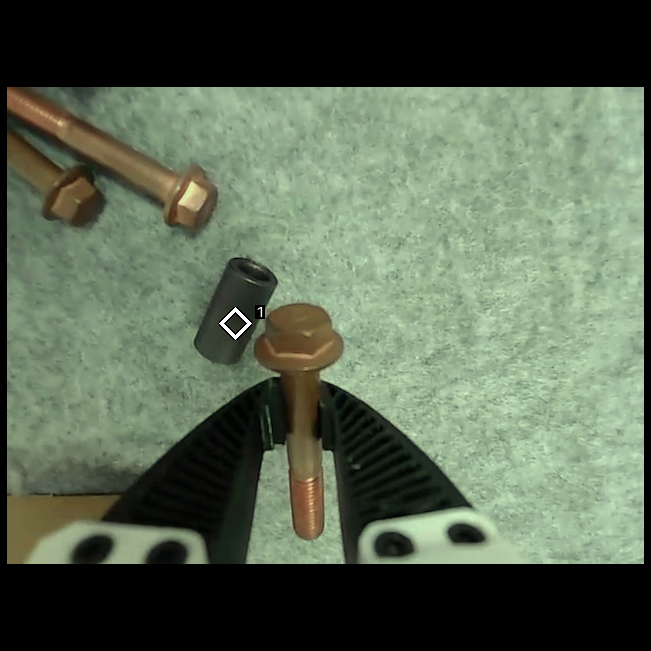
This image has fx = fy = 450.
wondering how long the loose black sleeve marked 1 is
3.8 centimetres

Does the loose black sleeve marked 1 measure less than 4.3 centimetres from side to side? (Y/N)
Y

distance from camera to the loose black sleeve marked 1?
15.6 centimetres

